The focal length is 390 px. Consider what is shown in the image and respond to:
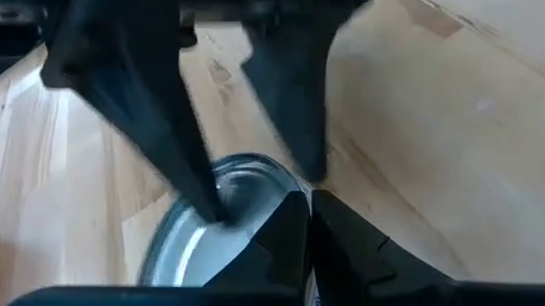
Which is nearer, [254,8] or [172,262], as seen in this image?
[172,262]

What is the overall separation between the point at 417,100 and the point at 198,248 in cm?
12.3

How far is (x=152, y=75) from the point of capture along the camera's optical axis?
0.389 feet

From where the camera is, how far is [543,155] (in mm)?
147

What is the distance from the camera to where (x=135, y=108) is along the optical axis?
132 mm

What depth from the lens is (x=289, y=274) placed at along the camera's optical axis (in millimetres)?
61

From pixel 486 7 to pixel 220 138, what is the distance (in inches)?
6.44

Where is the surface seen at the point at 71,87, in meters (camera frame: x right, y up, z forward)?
(-0.074, 0.024, 0.141)

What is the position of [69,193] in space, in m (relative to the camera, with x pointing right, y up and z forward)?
(-0.144, -0.029, 0.273)

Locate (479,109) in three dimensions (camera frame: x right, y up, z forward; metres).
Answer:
(0.092, 0.019, 0.169)

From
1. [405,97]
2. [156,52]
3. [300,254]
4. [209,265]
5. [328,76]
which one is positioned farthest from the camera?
[328,76]

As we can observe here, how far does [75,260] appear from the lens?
0.232 m

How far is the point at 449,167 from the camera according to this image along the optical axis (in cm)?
16.1

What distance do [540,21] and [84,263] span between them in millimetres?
275

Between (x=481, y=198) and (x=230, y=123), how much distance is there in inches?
5.64

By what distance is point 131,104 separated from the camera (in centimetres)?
13.3

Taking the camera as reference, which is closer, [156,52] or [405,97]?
[156,52]

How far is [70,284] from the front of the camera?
0.730 ft

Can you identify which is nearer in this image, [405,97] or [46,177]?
[405,97]

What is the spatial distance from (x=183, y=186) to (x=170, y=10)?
0.058m

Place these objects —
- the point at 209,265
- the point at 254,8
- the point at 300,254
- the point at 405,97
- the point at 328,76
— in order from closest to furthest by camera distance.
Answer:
the point at 300,254 → the point at 209,265 → the point at 254,8 → the point at 405,97 → the point at 328,76

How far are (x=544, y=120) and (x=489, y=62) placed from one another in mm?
40

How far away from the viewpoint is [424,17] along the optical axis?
0.703 feet
